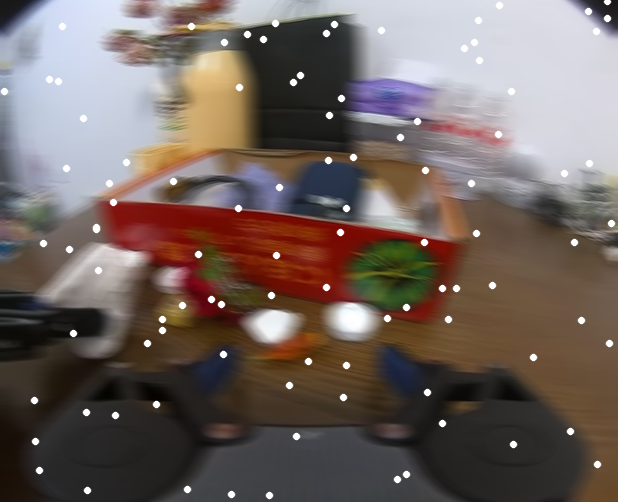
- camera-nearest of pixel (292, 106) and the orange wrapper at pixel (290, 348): The orange wrapper at pixel (290, 348)
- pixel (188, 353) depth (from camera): 18 centimetres
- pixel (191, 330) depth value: 19 centimetres
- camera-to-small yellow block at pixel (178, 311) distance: 19 centimetres
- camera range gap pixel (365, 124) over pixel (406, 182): 9 centimetres
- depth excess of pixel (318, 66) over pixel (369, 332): 24 centimetres
